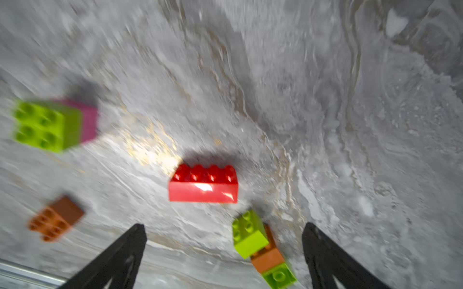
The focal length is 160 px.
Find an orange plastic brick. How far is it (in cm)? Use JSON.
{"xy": [58, 217], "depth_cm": 17.3}
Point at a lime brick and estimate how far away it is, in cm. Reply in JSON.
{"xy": [249, 236], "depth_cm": 16.5}
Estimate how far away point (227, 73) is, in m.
0.15
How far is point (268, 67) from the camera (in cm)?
15.3
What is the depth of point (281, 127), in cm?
16.8
